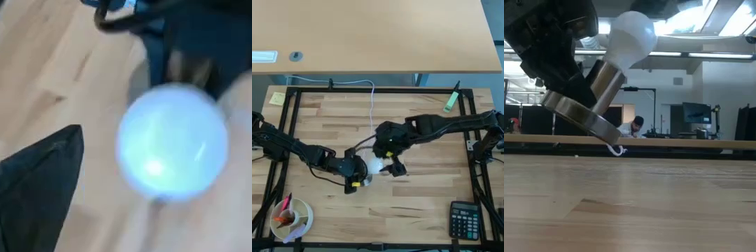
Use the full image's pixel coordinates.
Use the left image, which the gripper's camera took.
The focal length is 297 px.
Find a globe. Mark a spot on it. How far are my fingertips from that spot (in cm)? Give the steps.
Where the fingertips would meet: at (187, 142), depth ≈ 10.9 cm
Globe: at (172, 151), depth ≈ 14.2 cm
Forward = object depth - fingertip depth = 14.2 - 10.9 = 3.3 cm
Right of the fingertips ≈ -0.4 cm
Down from the fingertips ≈ 1.0 cm
Distance = √(forward² + right² + down²) = √(3.3² + (-0.4)² + 1.0²) = 3.5 cm
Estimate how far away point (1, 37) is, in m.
0.372
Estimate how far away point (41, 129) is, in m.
0.336
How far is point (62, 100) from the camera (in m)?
0.346
